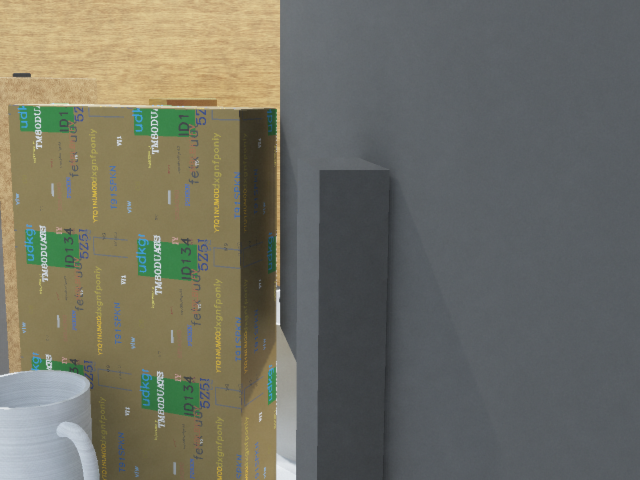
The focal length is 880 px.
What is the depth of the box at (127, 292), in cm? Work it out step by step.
Physical span ≈ 20.3 cm
Edge pixels: (17, 292), (276, 292)
Span in the image = 276 - 17 = 259 px
Distance from the camera = focal length × physical span / span in the image = 880 × 20.3 / 259 = 69.0 cm
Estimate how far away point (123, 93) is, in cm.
439.0
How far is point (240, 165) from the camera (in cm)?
59.1
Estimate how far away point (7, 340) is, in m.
3.275
